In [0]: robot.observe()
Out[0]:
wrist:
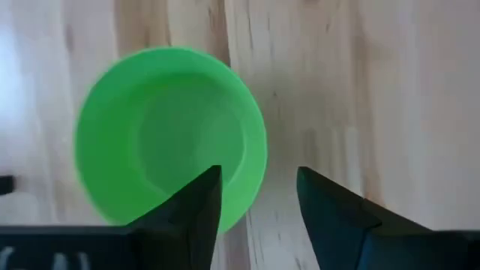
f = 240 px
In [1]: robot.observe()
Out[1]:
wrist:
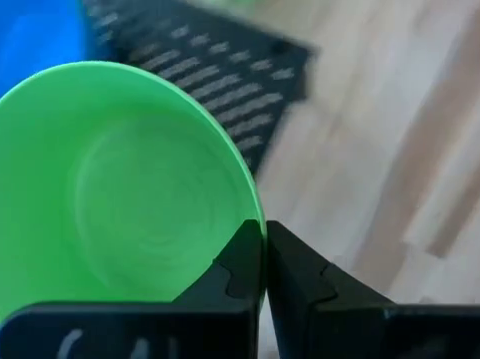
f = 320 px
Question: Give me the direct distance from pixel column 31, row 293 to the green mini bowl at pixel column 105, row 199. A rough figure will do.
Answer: About 5 cm

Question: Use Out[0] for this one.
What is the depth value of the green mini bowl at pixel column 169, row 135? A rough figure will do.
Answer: About 20 cm

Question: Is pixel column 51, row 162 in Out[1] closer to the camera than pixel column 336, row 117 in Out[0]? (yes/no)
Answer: Yes

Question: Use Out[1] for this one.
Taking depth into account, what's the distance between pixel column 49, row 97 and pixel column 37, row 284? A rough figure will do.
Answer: About 8 cm

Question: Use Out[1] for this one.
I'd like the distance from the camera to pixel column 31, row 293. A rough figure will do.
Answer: About 13 cm

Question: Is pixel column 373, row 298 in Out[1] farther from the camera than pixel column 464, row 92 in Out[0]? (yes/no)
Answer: No

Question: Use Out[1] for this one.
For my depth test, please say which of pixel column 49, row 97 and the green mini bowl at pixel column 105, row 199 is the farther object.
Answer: The green mini bowl at pixel column 105, row 199

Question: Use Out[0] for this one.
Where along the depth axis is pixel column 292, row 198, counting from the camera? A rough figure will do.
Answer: About 19 cm

